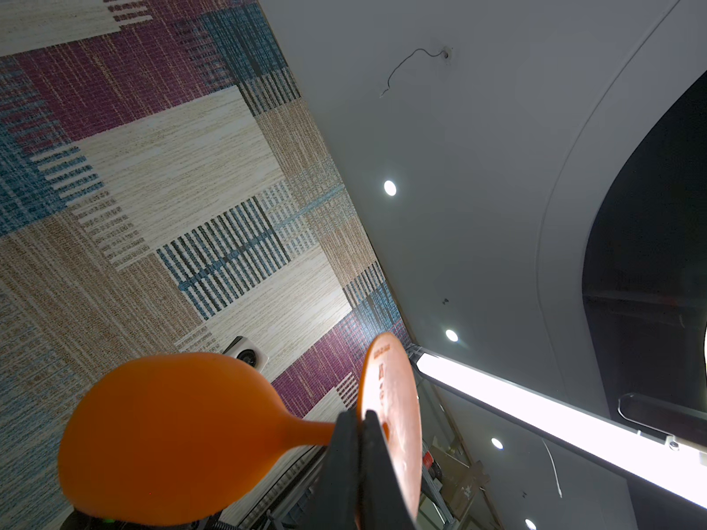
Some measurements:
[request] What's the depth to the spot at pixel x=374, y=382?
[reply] 108 mm
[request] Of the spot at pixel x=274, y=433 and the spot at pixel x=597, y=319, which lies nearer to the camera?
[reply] the spot at pixel x=274, y=433
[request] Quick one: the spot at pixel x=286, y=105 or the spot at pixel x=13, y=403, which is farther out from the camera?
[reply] the spot at pixel x=286, y=105
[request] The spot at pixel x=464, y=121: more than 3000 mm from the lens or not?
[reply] no
